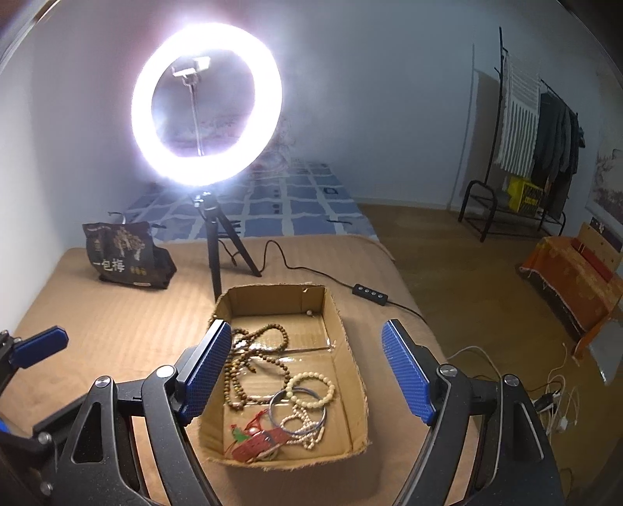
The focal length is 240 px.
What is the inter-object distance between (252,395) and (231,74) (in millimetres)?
437

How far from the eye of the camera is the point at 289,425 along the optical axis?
0.785 feet

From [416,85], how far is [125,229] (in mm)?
1857

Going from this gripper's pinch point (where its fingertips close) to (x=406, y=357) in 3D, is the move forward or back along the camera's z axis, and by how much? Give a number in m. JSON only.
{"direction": "back", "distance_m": 0.043}

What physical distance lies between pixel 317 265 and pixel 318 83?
136.8cm

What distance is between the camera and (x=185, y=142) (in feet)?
1.020

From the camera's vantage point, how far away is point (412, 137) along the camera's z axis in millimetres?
1488

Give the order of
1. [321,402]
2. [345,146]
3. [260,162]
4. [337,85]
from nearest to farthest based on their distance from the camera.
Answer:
[321,402] → [260,162] → [337,85] → [345,146]

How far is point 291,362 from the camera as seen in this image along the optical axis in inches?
12.66

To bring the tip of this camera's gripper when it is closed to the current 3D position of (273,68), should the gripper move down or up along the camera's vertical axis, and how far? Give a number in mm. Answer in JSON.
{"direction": "up", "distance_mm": 282}

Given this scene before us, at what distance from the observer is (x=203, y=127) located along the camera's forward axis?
29.8 centimetres

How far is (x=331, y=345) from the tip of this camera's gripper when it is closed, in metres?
0.230

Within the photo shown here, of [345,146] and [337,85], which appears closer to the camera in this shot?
[337,85]

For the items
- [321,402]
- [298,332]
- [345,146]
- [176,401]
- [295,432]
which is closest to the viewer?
[176,401]

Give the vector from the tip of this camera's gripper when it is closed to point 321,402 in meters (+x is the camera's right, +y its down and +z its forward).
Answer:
(0.018, 0.143, 0.131)

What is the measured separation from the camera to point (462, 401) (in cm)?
5.6

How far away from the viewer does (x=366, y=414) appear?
0.673 feet

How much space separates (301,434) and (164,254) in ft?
1.360

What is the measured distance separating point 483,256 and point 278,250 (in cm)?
135.3

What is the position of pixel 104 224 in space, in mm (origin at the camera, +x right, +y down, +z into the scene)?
(-432, -73, 372)

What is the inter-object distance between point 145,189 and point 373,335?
123.8cm

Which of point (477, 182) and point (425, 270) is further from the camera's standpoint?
point (477, 182)

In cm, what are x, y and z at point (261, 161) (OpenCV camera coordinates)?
(-21.8, -46.5, 106.8)

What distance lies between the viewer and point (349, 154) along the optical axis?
155.5cm

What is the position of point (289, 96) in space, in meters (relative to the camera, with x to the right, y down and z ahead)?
(-0.113, -1.054, 1.294)

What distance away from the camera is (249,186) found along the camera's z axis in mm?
1028
